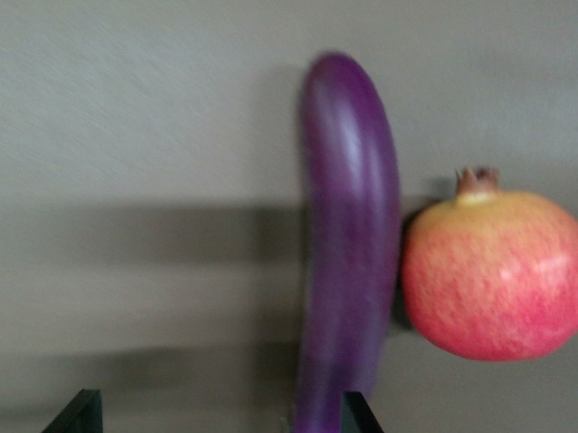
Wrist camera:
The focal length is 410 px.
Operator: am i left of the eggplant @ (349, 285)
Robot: Yes.
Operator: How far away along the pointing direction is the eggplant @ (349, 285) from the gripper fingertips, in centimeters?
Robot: Approx. 0.6 centimeters.
